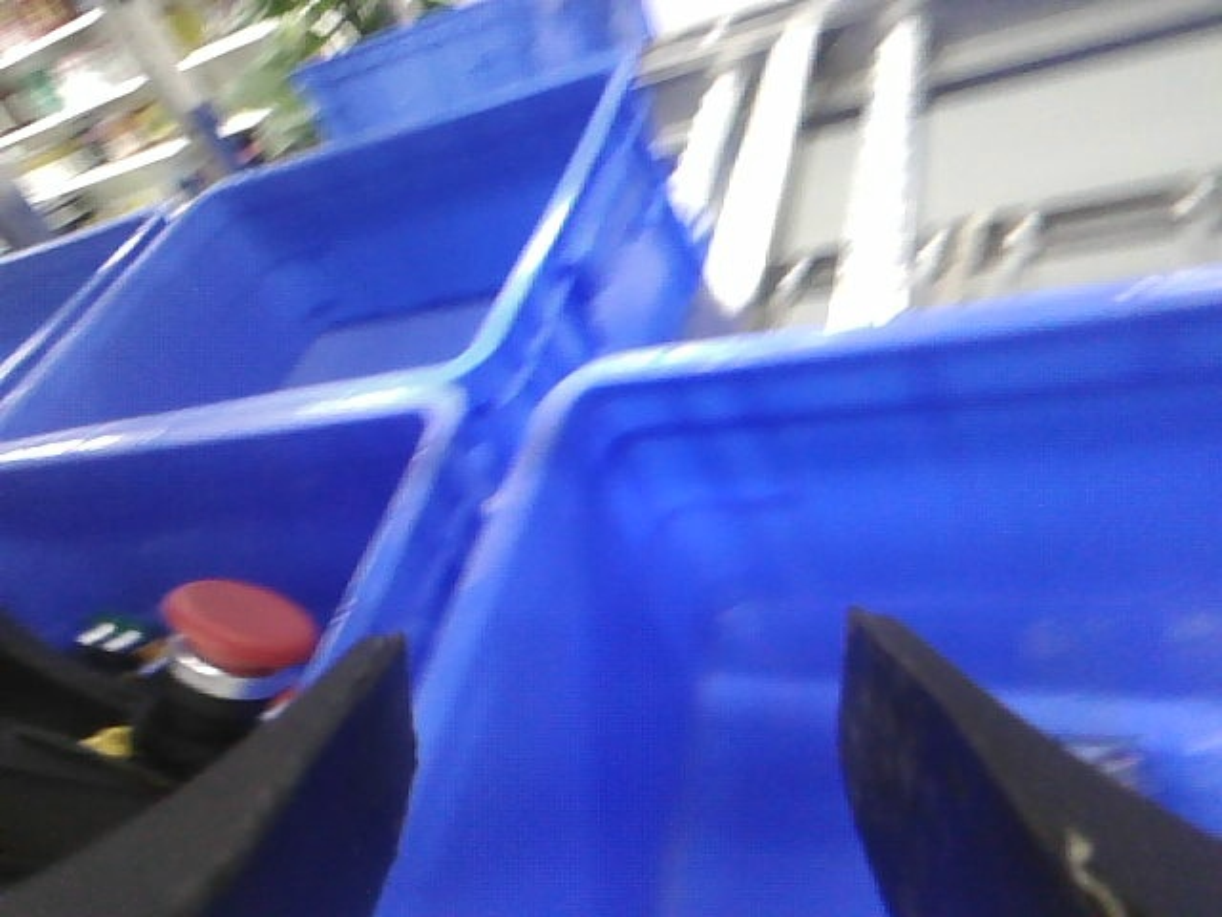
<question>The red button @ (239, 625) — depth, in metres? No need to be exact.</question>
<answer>Approximately 0.23m.</answer>
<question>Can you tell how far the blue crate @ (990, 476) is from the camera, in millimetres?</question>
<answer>354mm, roughly.</answer>
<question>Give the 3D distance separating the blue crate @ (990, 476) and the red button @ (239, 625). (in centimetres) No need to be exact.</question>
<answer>Looks like 27cm.</answer>
